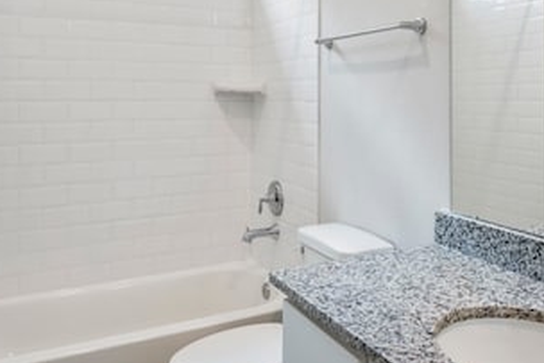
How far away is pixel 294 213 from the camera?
2.69m

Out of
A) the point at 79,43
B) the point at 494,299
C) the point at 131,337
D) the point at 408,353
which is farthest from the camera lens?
the point at 79,43

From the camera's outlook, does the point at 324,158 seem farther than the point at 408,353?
Yes

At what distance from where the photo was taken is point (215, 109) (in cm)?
304

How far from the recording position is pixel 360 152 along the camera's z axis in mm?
2084

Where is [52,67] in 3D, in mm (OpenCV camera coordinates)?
(-1050, -575, 2713)

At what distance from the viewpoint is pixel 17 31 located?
8.65ft

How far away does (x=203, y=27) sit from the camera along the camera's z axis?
9.66 ft

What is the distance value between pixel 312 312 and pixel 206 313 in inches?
76.3

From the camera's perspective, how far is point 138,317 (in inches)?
115

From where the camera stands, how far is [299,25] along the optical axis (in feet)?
8.24

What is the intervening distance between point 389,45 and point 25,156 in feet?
6.08

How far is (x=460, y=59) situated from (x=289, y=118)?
1280 mm

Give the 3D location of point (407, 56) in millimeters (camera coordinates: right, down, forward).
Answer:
(470, -434, 1747)

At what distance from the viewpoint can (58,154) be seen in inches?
110

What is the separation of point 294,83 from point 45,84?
47.3 inches

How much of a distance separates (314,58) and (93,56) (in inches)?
45.1

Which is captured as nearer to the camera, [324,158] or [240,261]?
[324,158]

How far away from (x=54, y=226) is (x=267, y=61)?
1.34 m

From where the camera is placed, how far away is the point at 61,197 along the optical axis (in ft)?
9.26

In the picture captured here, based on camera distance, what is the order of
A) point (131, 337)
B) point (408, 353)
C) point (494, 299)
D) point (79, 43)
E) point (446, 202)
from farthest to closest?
point (79, 43), point (131, 337), point (446, 202), point (494, 299), point (408, 353)

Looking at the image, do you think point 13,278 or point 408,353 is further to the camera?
point 13,278

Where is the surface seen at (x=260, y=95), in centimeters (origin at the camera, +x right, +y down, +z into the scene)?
(-5, -50, 301)
